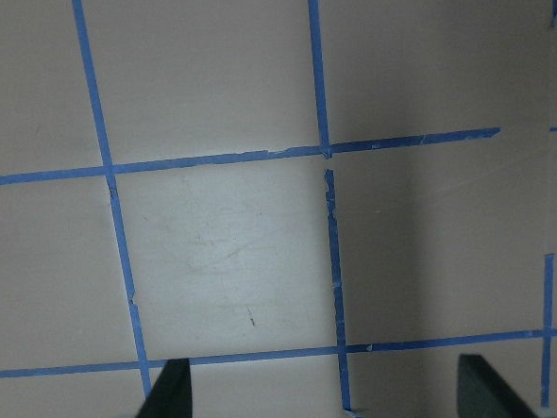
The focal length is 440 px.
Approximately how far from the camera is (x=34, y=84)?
470 millimetres

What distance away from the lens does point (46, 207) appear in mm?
499

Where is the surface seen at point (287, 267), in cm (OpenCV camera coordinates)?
(1.0, 6.7, 50.4)

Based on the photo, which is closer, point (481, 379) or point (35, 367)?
point (481, 379)

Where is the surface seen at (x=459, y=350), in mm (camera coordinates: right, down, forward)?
(215, 169, 518)

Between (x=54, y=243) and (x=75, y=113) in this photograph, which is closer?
(x=75, y=113)

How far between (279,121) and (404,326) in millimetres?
279

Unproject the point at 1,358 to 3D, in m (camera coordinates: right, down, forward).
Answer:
(-0.341, 0.184, 0.543)

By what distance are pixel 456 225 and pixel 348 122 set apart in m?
0.167

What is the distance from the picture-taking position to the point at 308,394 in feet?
1.764

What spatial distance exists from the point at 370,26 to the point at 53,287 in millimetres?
460

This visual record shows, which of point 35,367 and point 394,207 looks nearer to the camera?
point 394,207

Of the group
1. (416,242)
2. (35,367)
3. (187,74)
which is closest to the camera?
(187,74)

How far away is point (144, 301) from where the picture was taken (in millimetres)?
519

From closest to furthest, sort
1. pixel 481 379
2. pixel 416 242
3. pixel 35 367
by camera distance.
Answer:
pixel 481 379 < pixel 416 242 < pixel 35 367

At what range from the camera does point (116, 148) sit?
1.581 feet

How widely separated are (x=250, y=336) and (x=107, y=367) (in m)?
0.182

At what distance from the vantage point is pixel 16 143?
0.485 m

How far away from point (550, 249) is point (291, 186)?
0.301m

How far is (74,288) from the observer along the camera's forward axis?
1.703 feet

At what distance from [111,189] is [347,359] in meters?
0.339

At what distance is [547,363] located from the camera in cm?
51.7

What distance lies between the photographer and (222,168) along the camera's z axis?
0.482 meters
